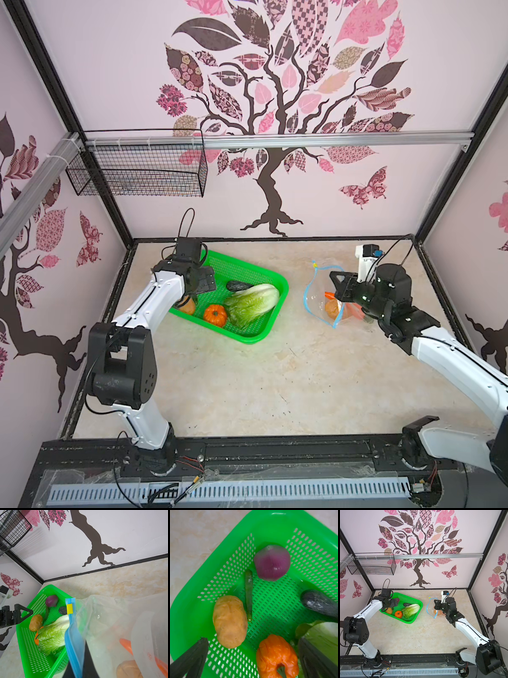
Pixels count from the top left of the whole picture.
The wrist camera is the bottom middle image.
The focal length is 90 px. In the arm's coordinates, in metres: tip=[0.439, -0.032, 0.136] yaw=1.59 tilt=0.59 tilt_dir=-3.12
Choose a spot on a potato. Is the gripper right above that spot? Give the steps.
Potato: pixel (230, 621)
Where the gripper would land: (250, 621)
Offset right in the picture ≈ -0.034 m
Offset up in the picture ≈ 0.010 m
Picture right, in the arm's axes = (cos(yaw), sin(yaw)) = (cos(1.59), sin(1.59)) = (-0.019, 1.000)
Picture up, in the arm's axes = (-sin(yaw), cos(yaw)) = (-1.000, -0.019)
Move = offset right × picture right + offset up × picture up = -0.034 × (-0.019, 1.000) + 0.010 × (-1.000, -0.019) = (-0.009, -0.034) m
Target = tip + move = (0.439, -0.032) + (-0.009, -0.034) = (0.430, -0.066) m
Distance to move = √((-0.009)² + (-0.034)²) = 0.035 m
Lined up (within 0.02 m)? 0.035 ≥ 0.02, so no
